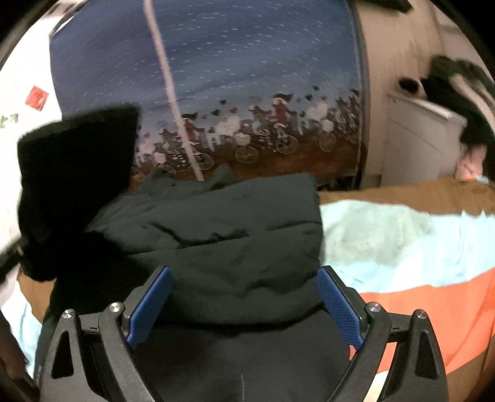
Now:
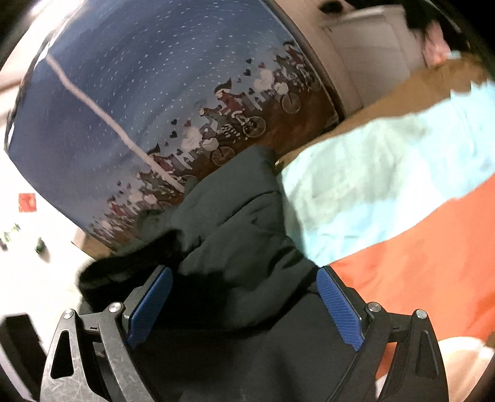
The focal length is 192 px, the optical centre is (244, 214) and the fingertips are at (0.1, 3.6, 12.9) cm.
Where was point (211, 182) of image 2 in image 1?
[259, 187]
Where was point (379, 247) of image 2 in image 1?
[374, 294]
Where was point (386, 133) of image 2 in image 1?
[405, 220]
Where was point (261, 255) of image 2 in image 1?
[301, 268]
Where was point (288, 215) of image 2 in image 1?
[321, 246]
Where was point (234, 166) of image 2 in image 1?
[285, 184]
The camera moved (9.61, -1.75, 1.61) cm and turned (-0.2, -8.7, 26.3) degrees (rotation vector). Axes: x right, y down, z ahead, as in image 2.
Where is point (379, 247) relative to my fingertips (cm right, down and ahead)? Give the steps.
In image 1: (374, 294)
Lens distortion: too large to triangulate
Estimated depth ≈ 14.2 cm
Right of the camera ≈ 12.3 cm
Down from the camera ≈ 3.0 cm
Offset = (right, down, depth) - fingertips = (12.3, 3.0, 14.2) - (0.1, 3.6, 12.9) = (12.2, -0.6, 1.3) cm
Would the fingertips close on that exact spot? no
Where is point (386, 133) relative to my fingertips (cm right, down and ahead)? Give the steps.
In image 1: (405, 220)
Lens distortion: too large to triangulate
Estimated depth ≈ 17.7 cm
Right of the camera ≈ 18.1 cm
Down from the camera ≈ -10.4 cm
Offset = (right, down, depth) - fingertips = (18.1, -10.4, 17.7) - (0.1, 3.6, 12.9) = (18.0, -14.0, 4.8) cm
Would the fingertips close on that exact spot? no
